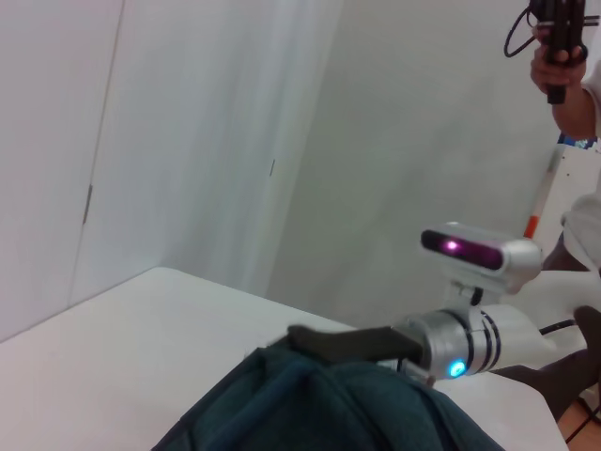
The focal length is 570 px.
- Is the separation between the white table at (122,328) and the camera under 100 centimeters?
- Yes.
- Please give distance of the white table at (122,328) from the spot at pixel (61,55). Use cm. Reply in plain English.
- Roughly 30.2 centimeters.
- Next, the distance between the spot at pixel (298,303) and the spot at pixel (379,85). Use cm. Reply in plain English.
- Straight line: 72.5 centimeters.
- Is it the case that the spot at pixel (573,30) is closer to the camera than the spot at pixel (298,303)?
- Yes.
- Depth of the spot at pixel (513,168) from the viewer? Use cm. Reply in plain English.
- Looks like 164.6 centimeters.
- What depth does the camera see the spot at pixel (379,85) at? Use cm. Reply in plain English.
- That's 166.3 centimeters.
- From where this photo was taken, how far away is the spot at pixel (90,263)? Use cm. Reply in plain English.
- Around 66.9 centimeters.
